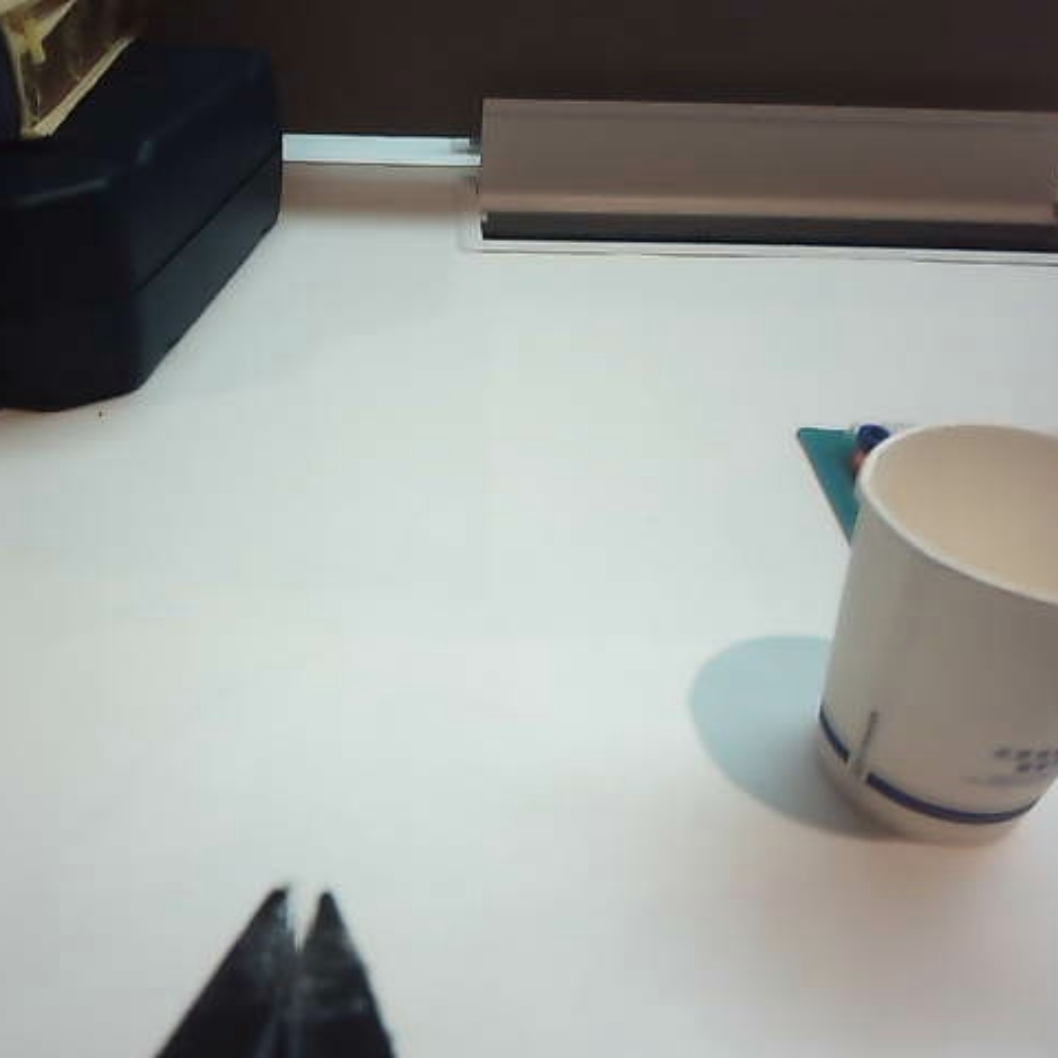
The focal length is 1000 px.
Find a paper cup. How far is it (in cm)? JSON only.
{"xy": [953, 699], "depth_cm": 22.1}
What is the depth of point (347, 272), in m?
0.546
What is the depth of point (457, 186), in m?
0.666
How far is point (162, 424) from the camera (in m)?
0.411
